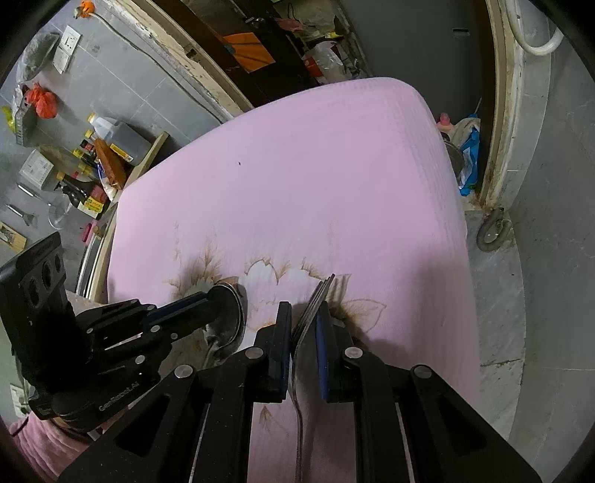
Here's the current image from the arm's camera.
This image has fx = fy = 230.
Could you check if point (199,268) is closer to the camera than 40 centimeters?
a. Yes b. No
a
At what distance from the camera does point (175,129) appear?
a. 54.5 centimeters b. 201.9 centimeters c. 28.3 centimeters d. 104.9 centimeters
a
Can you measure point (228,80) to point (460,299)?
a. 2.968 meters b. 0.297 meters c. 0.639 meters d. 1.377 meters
c
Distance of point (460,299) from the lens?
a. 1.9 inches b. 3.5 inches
b
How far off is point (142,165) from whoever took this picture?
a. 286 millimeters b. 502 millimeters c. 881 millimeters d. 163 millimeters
b
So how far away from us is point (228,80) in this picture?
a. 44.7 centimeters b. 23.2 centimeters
a
